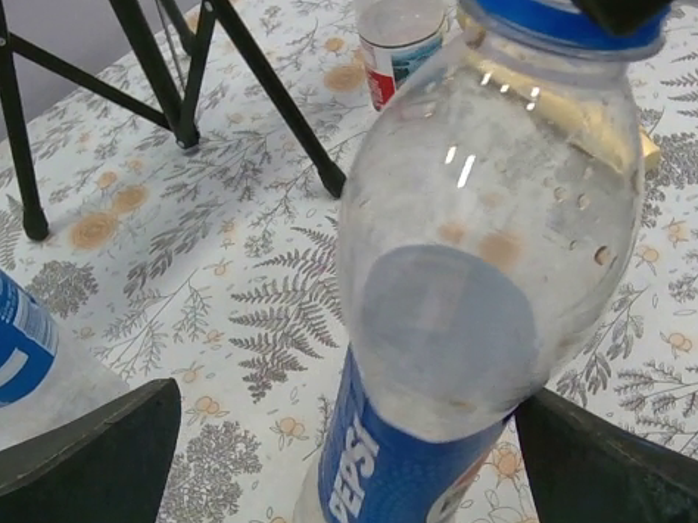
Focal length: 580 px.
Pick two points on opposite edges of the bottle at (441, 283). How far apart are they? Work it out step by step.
True size ≈ 5.2 cm
Edges: (339, 236), (580, 347)
Apparent size = sqrt((580 - 339)^2 + (347 - 236)^2) = 265 px
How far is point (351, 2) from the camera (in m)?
0.597
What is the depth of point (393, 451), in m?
0.138
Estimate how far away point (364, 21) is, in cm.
40.6
